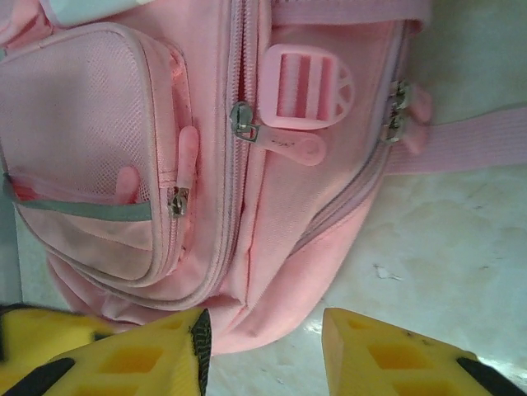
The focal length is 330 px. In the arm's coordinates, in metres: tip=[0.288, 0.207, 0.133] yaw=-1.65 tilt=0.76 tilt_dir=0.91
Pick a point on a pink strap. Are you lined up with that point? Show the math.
Pink strap: pixel (478, 140)
Spot straight below the gripper: (394, 250)
Offset right in the image ≈ 0.040 m
Offset up in the image ≈ 0.061 m
Image right, in the arm's axes = (cos(yaw), sin(yaw)) = (cos(-1.65), sin(-1.65)) = (-0.079, -0.997)
Image up, in the arm's axes = (-sin(yaw), cos(yaw)) = (0.997, -0.079)
Move = offset right · image right + offset up · image up = 0.040 · (-0.079, -0.997) + 0.061 · (0.997, -0.079) = (0.058, -0.045) m
Goal = tip + move = (0.288, 0.207) + (0.058, -0.045) = (0.346, 0.162) m
Distance to move = √(0.058² + (-0.045)²) = 0.073 m
Lined up (within 0.02 m)? 0.073 ≥ 0.02, so no
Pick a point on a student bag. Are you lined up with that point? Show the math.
Student bag: pixel (305, 190)
Spot straight below the gripper: (394, 250)
Offset right in the image ≈ -0.022 m
Offset up in the image ≈ 0.037 m
Image right, in the arm's axes = (cos(yaw), sin(yaw)) = (cos(-1.65), sin(-1.65)) = (-0.079, -0.997)
Image up, in the arm's axes = (-sin(yaw), cos(yaw)) = (0.997, -0.079)
Move = offset right · image right + offset up · image up = -0.022 · (-0.079, -0.997) + 0.037 · (0.997, -0.079) = (0.039, 0.019) m
Goal = tip + move = (0.288, 0.207) + (0.039, 0.019) = (0.327, 0.226) m
Distance to move = √(0.039² + 0.019²) = 0.043 m
Lined up (within 0.02 m)? 0.043 ≥ 0.02, so no
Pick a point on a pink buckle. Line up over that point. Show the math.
Pink buckle: pixel (309, 87)
Spot straight below the gripper: (394, 250)
Offset right in the image ≈ -0.014 m
Offset up in the image ≈ 0.080 m
Image right, in the arm's axes = (cos(yaw), sin(yaw)) = (cos(-1.65), sin(-1.65)) = (-0.079, -0.997)
Image up, in the arm's axes = (-sin(yaw), cos(yaw)) = (0.997, -0.079)
Move = offset right · image right + offset up · image up = -0.014 · (-0.079, -0.997) + 0.080 · (0.997, -0.079) = (0.081, 0.008) m
Goal = tip + move = (0.288, 0.207) + (0.081, 0.008) = (0.369, 0.215) m
Distance to move = √(0.081² + 0.008²) = 0.081 m
Lined up before moving (within 0.02 m)? 0.081 ≥ 0.02, so no
